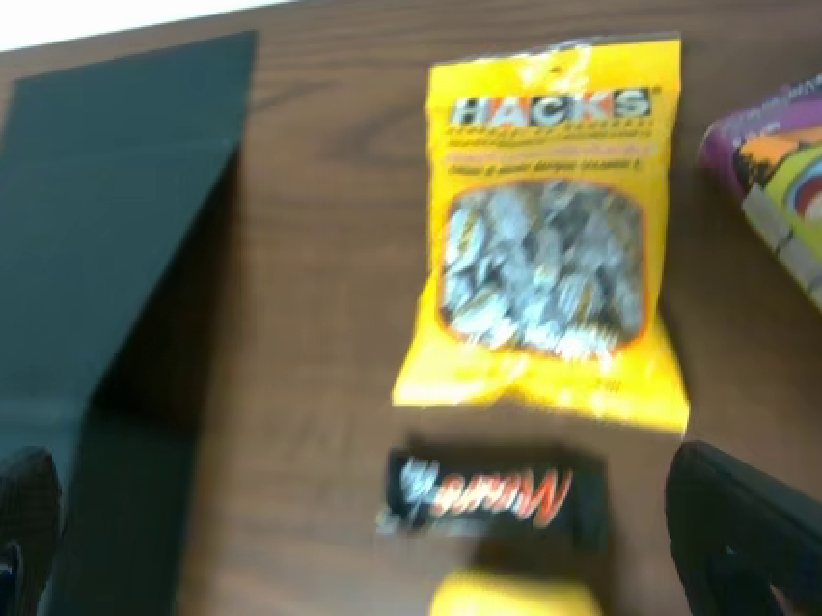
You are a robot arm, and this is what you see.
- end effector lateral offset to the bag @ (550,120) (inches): right by 3.4
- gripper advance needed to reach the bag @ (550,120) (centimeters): 21.0
